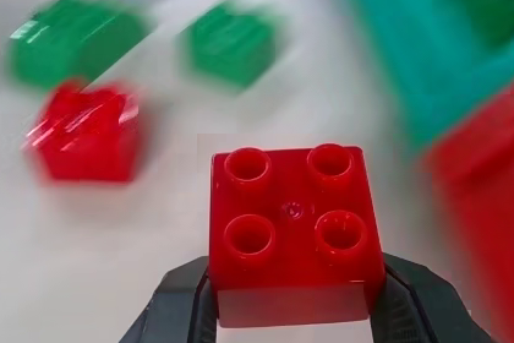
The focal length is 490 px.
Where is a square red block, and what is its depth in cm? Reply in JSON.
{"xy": [296, 237], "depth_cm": 8.9}
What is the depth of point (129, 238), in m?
0.163
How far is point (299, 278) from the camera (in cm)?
8.5
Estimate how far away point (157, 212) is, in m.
0.170
